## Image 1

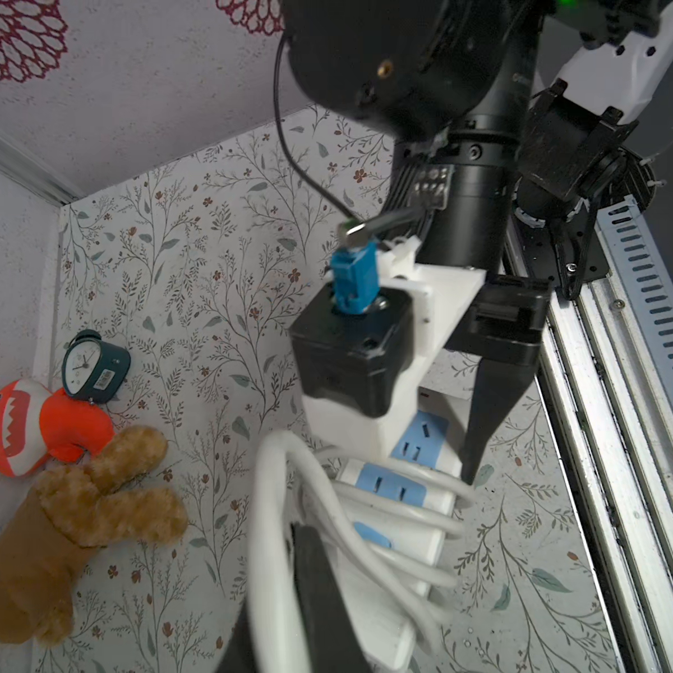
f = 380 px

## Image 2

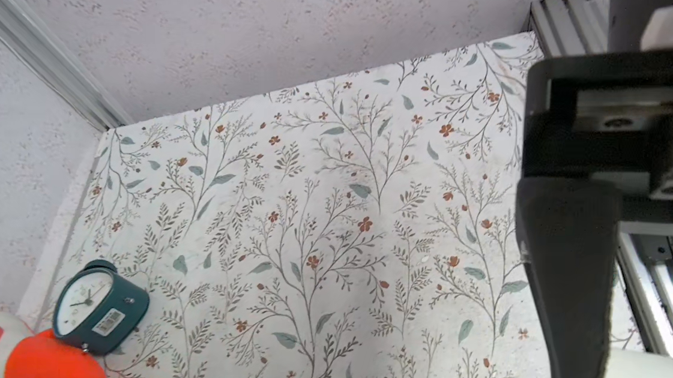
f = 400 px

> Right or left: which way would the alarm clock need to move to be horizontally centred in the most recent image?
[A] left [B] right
B
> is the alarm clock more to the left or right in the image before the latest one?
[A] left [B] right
A
